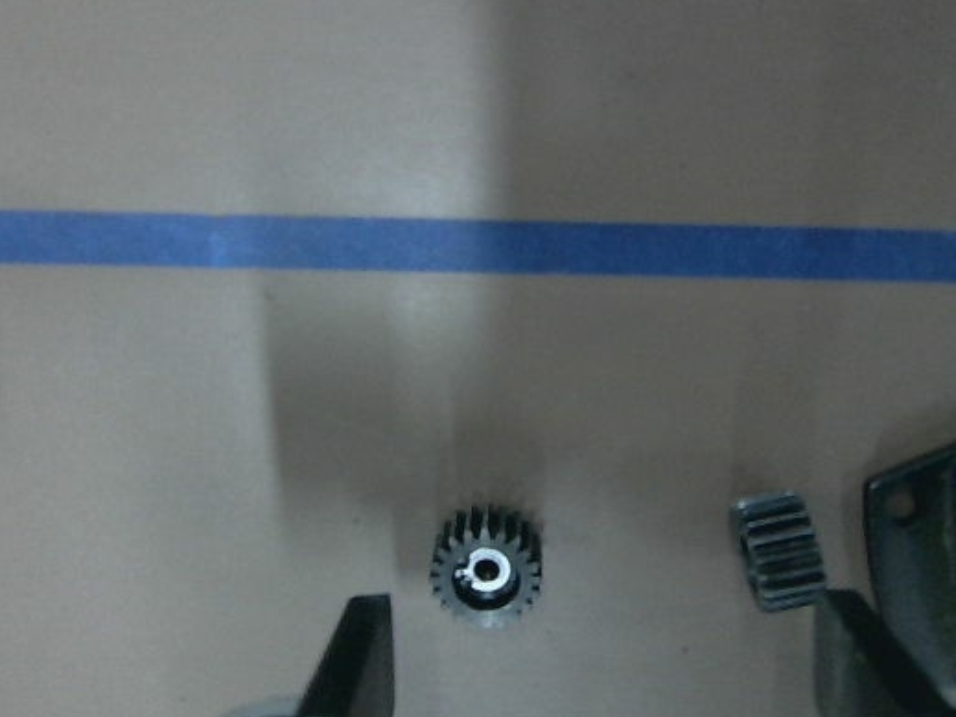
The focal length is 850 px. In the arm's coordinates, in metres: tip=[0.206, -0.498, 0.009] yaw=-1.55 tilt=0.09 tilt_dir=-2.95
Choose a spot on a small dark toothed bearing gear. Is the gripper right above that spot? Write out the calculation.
Small dark toothed bearing gear: pixel (485, 564)
Spot straight below the gripper: (593, 582)
Gap right in the image ≈ -0.022 m
Gap up in the image ≈ 0.007 m
Image right, in the arm's axes = (cos(yaw), sin(yaw)) = (cos(-1.55), sin(-1.55)) = (0.021, -1.000)
Image up, in the arm's axes = (-sin(yaw), cos(yaw)) = (1.000, 0.021)
Move = gap right · image right + gap up · image up = -0.022 · (0.021, -1.000) + 0.007 · (1.000, 0.021) = (0.007, 0.022) m
Target = tip + move = (0.206, -0.498) + (0.007, 0.022) = (0.213, -0.476) m
Distance to move = √(0.007² + 0.022²) = 0.023 m
Lined up (within 0.02 m)? 0.023 ≥ 0.02, so no
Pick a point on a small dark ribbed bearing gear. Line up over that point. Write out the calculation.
Small dark ribbed bearing gear: pixel (772, 522)
Spot straight below the gripper: (593, 582)
Gap right in the image ≈ 0.035 m
Gap up in the image ≈ 0.014 m
Image right, in the arm's axes = (cos(yaw), sin(yaw)) = (cos(-1.55), sin(-1.55)) = (0.021, -1.000)
Image up, in the arm's axes = (-sin(yaw), cos(yaw)) = (1.000, 0.021)
Move = gap right · image right + gap up · image up = 0.035 · (0.021, -1.000) + 0.014 · (1.000, 0.021) = (0.015, -0.035) m
Target = tip + move = (0.206, -0.498) + (0.015, -0.035) = (0.221, -0.533) m
Distance to move = √(0.015² + (-0.035)²) = 0.038 m
Already lined up (within 0.02 m)? 0.038 ≥ 0.02, so no
